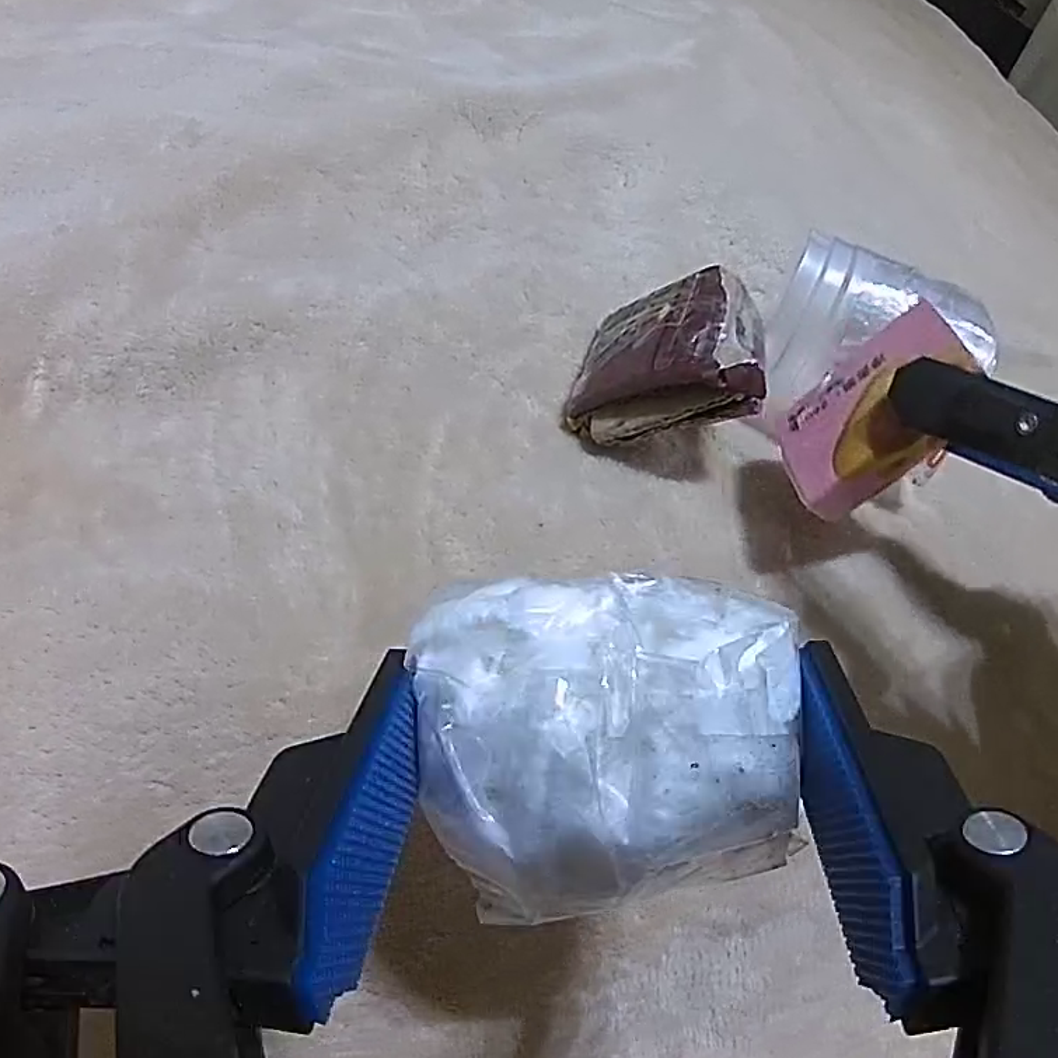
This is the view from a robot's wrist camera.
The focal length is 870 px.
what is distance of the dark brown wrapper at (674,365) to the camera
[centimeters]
23.3 cm
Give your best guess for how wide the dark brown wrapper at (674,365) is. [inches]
2.2 in
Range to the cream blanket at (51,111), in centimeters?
22.2 cm
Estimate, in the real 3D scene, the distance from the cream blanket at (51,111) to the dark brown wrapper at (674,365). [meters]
0.218 m
